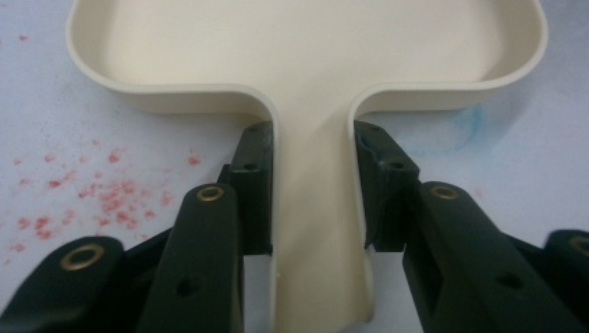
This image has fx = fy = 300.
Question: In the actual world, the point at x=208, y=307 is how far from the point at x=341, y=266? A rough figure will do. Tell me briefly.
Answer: Somewhere around 6 cm.

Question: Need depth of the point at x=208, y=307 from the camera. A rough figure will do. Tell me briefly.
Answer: I'd estimate 4 cm.

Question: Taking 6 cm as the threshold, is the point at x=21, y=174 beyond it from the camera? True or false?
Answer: True.

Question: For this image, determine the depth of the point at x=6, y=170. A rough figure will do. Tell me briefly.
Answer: Roughly 12 cm from the viewpoint.

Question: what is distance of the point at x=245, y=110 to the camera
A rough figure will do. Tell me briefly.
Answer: 11 cm, roughly.

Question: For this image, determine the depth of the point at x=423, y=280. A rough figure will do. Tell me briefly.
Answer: Looks like 7 cm.

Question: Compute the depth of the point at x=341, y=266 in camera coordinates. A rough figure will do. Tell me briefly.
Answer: Somewhere near 9 cm.

